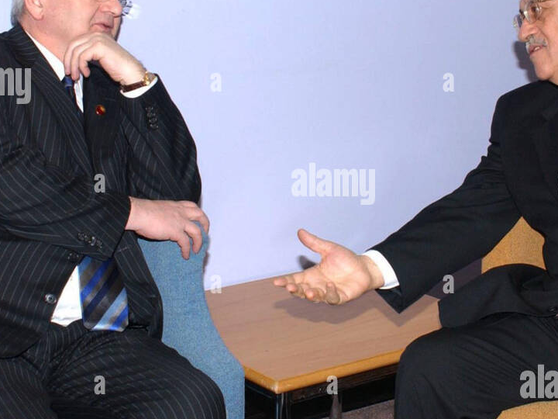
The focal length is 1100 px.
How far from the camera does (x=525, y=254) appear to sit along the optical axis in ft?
9.83

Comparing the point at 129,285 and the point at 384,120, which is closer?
the point at 129,285

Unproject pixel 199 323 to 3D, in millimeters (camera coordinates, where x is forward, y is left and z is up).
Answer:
(2811, 201, -288)

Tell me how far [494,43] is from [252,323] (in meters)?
1.52

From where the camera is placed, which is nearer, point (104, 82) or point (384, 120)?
point (104, 82)

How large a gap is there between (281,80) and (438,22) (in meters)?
0.68

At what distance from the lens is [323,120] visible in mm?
3641

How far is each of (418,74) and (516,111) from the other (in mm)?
974

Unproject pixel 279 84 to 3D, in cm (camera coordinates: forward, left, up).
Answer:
(352, 0, 40)

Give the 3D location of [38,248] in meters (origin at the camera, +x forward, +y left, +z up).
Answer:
(2.54, 0.55, -0.09)

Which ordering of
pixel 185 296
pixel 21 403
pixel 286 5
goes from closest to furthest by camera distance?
pixel 21 403 → pixel 185 296 → pixel 286 5

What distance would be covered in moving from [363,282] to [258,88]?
43.7 inches

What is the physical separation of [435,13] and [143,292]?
1667 millimetres

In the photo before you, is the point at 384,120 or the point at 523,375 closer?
the point at 523,375

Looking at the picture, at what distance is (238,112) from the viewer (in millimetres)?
3445

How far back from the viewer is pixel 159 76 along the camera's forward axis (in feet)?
10.4

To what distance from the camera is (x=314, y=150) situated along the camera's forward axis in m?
3.64

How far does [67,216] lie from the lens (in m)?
2.53

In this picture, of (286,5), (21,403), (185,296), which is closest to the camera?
(21,403)

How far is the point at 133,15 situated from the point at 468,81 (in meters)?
1.36

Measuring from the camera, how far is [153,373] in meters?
2.56

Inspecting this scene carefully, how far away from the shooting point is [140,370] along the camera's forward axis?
2.57 meters

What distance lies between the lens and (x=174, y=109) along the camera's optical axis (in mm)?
2924
